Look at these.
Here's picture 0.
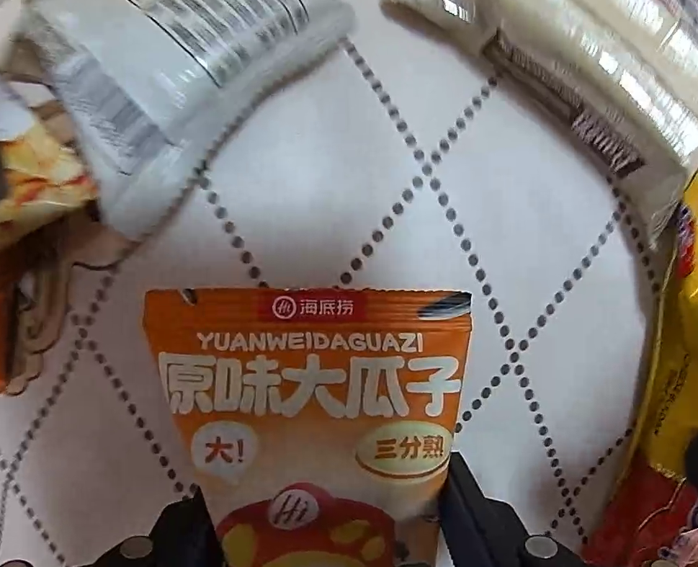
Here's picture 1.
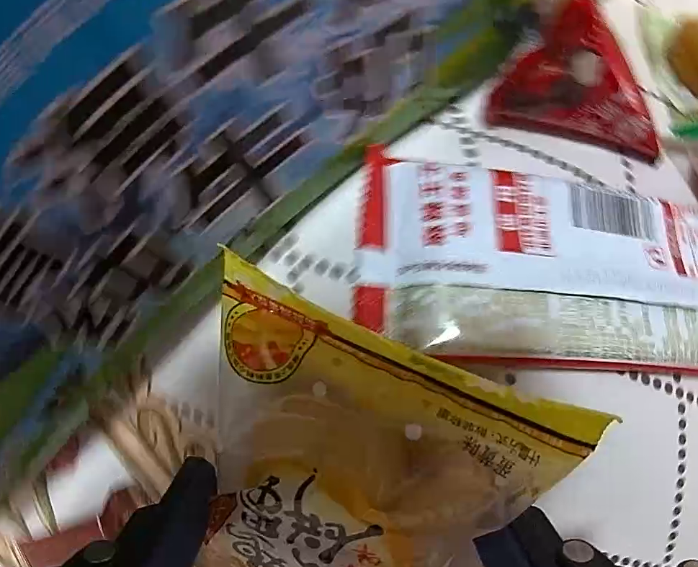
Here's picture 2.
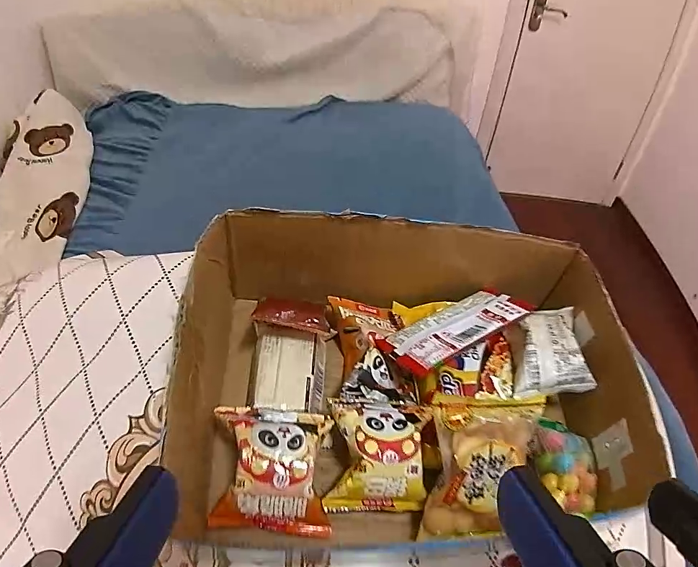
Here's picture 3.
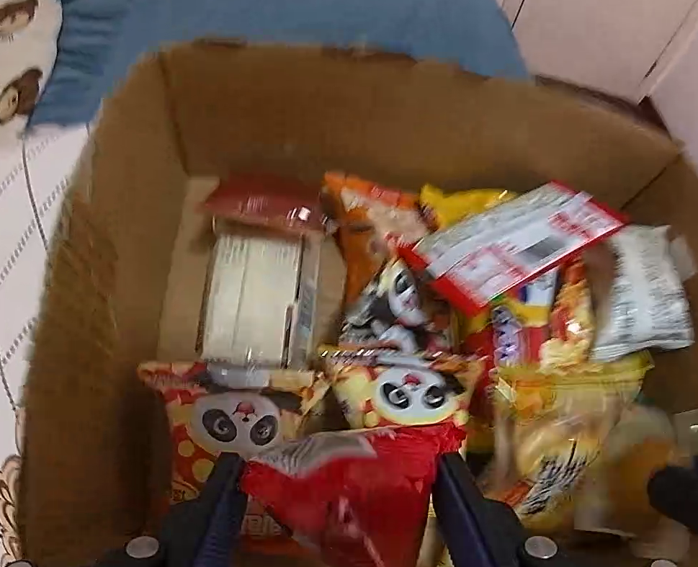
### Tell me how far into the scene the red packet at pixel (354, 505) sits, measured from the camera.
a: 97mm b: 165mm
a

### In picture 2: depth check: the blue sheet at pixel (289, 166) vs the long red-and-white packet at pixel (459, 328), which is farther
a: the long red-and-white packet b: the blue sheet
b

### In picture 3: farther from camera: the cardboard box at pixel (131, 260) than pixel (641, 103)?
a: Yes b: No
b

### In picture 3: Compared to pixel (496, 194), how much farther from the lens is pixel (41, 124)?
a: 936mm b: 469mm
b

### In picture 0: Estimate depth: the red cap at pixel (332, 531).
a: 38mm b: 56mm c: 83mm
c

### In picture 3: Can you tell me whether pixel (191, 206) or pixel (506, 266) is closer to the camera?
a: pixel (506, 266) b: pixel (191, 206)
a

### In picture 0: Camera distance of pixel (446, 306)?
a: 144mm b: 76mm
b

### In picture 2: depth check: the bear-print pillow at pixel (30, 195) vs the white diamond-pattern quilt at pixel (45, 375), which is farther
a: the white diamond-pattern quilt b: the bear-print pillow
b

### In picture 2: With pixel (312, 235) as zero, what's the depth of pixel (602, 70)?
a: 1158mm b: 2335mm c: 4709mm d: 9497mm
a

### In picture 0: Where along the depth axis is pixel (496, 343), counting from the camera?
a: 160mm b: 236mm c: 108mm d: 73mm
c

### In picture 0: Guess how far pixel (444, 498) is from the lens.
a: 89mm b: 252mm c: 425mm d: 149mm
a

